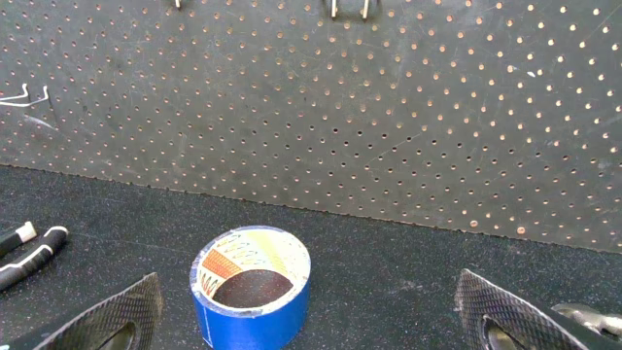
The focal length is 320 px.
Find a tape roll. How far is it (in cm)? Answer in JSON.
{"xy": [251, 266], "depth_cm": 29.1}
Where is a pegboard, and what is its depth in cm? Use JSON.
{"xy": [426, 115], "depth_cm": 31.6}
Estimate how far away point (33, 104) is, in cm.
39.3
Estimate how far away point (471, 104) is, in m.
0.304
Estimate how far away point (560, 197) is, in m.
0.329
